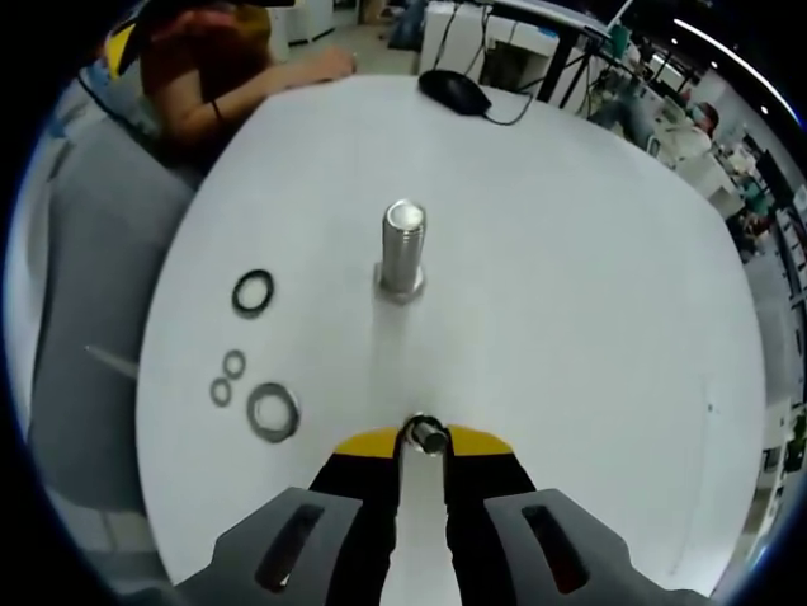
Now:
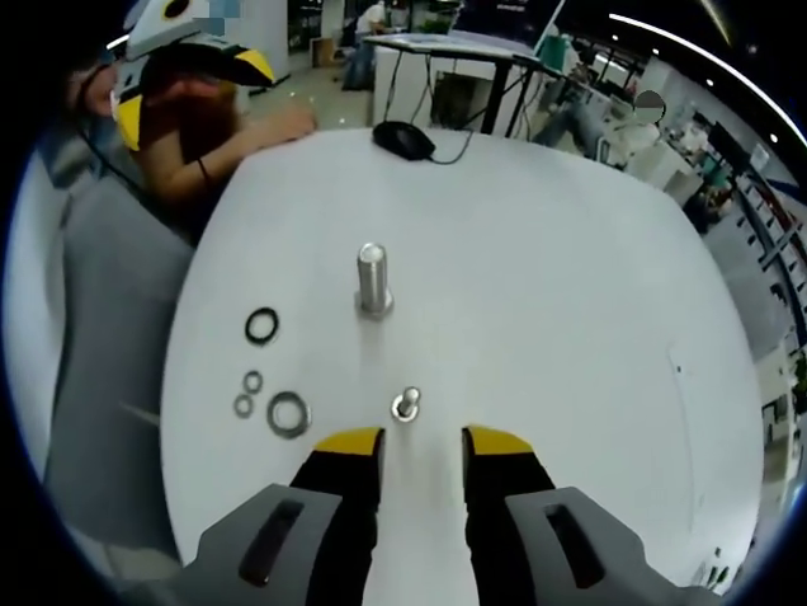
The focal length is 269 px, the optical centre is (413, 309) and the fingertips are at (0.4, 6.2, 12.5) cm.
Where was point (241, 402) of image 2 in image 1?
[219, 388]
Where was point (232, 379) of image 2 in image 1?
[211, 356]
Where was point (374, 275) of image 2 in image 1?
[405, 245]
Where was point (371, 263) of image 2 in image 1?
[402, 230]
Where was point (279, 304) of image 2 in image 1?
[278, 267]
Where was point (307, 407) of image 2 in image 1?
[296, 404]
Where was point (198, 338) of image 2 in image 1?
[182, 301]
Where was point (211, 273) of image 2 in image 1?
[208, 222]
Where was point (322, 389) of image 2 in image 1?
[319, 383]
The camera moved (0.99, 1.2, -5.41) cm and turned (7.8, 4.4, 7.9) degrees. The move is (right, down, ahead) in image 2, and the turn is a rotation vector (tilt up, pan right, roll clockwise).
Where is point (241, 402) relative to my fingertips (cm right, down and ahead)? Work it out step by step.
Match in image 1: (219, 388)
Lens distortion: large, but it has little effect on this depth
Corrected for the turn = (219, 388) rotated by (-7.8, -4.4, -7.9) degrees = (190, 468)
Disparity in y = 468 − 402 = 66 px
Pixels from centre = 468 − 309 = 159 px
Depth = (focal length × move down − pixels from centre × move ahead) / disparity = (269 × 1.2 − 159 × (-5.41)) / 66 = (322.8 − (-860.19)) / 66 = 1182.99 / 66 = 17.9 cm
Right of the camera ≈ -14.2 cm
Down from the camera ≈ 7.6 cm
Offset = (right, down, depth) − fingertips = (-14.2, 7.6, 17.9) − (0.4, 6.2, 12.5) = (-14.6, 1.4, 5.4) cm
Is that point where the fingertips would close? no
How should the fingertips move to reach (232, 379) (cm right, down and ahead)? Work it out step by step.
Match in image 1: (211, 356)
Lens distortion: large, but it has little effect on this depth
Corrected for the turn = (211, 356) rotated by (-7.8, -4.4, -7.9) degrees = (179, 432)
Disparity in x = 179 − 232 = -53 px
Pixels from centre = 179 − 413 = -234 px
Depth = (focal length × move right − pixels from centre × move ahead) / disparity = (269 × 0.99 − (-234) × (-5.41)) / (-53) = (266.31 − 1265.94) / (-53) = -999.63 / (-53) = 18.9 cm
Right of the camera ≈ -15.7 cm
Down from the camera ≈ 6.0 cm
Offset = (right, down, depth) − fingertips = (-15.7, 6.0, 18.9) − (0.4, 6.2, 12.5) = (-16.1, -0.2, 6.4) cm
Is that point where the fingertips would close? no
